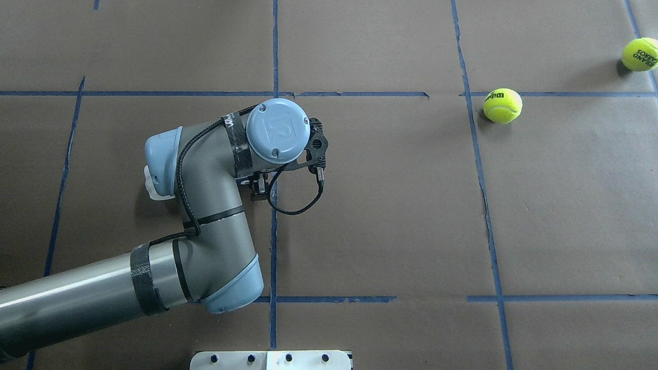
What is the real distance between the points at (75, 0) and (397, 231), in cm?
85.0
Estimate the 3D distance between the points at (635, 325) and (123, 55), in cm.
108.9
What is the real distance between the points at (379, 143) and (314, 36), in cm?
27.9
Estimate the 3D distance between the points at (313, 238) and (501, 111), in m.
0.43
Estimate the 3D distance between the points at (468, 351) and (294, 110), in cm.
53.3
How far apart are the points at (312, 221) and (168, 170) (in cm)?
37.4
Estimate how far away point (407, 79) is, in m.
0.91
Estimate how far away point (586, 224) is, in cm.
80.4
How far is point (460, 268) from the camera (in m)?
0.78
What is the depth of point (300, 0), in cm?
98.1
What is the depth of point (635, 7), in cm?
98.2
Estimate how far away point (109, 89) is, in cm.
89.5
